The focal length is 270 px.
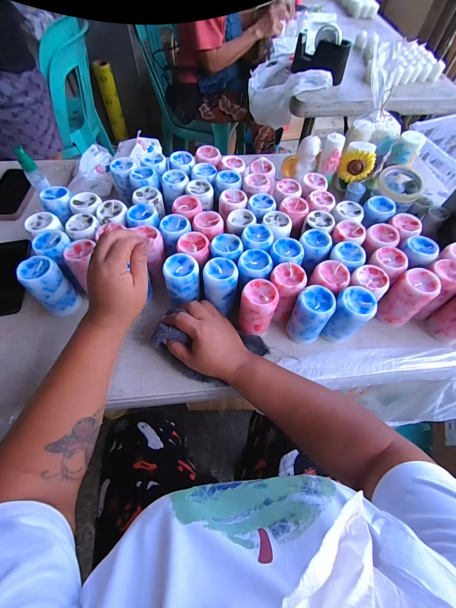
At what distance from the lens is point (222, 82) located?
1178mm

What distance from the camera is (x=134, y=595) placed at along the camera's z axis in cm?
18.1

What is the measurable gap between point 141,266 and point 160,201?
8.19 inches

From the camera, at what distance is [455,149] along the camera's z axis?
1.043 metres

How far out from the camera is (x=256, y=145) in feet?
4.403

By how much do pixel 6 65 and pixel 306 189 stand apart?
2.841 feet

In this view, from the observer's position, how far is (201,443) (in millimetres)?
1008

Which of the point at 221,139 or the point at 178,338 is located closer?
the point at 178,338

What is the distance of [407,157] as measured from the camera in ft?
1.903

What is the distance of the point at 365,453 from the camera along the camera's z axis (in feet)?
0.974

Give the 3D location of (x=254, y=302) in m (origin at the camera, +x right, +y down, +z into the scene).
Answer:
(0.035, -0.002, 0.357)

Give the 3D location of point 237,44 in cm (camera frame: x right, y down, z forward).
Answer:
(3.8, -105.8, 110.2)

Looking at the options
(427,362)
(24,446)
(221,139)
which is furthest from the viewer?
(221,139)

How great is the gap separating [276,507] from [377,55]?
0.760 metres

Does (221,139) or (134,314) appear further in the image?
(221,139)

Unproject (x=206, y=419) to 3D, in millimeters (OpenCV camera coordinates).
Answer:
(-83, 449, 1054)

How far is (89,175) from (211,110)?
0.933 meters

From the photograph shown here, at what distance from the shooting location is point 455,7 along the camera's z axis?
5.440ft

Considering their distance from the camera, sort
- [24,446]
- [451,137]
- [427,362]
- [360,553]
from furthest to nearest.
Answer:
1. [451,137]
2. [427,362]
3. [24,446]
4. [360,553]

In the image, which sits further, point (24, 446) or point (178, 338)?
point (178, 338)

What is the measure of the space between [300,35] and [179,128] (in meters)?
0.693

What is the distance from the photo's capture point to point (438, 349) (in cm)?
42.2

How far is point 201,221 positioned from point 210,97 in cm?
109.9
